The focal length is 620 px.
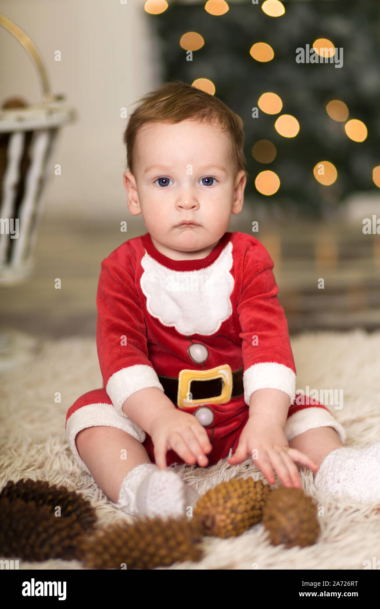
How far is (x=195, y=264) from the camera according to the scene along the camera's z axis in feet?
2.90

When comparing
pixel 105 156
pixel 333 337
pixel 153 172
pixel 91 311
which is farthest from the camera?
pixel 105 156

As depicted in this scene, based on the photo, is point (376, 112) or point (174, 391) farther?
point (376, 112)

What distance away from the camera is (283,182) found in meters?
3.15

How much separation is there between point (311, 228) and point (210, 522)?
8.77 feet

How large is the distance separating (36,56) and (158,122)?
2.93 ft

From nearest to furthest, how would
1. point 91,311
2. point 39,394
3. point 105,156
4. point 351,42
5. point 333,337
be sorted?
point 39,394 → point 333,337 → point 91,311 → point 351,42 → point 105,156

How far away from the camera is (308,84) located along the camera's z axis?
311 centimetres

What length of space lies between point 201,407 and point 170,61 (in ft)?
9.47

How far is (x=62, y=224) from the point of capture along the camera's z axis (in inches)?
145

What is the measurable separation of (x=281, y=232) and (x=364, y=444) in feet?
7.34

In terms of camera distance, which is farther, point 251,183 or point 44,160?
point 251,183

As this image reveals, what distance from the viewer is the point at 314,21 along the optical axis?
300cm

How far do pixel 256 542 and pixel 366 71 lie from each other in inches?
116

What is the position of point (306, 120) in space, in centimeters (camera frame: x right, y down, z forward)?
(58, -92, 310)

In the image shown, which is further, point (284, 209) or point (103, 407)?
point (284, 209)

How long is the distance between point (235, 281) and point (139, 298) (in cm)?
14

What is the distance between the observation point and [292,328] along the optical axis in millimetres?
1644

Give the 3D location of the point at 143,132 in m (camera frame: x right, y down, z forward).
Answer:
(-0.06, -0.23, 0.84)

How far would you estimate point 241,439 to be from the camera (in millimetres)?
742

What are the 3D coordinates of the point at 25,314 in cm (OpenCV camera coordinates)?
(-52, 3, 195)

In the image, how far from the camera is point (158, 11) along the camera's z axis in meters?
3.50

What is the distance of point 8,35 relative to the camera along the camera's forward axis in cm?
397
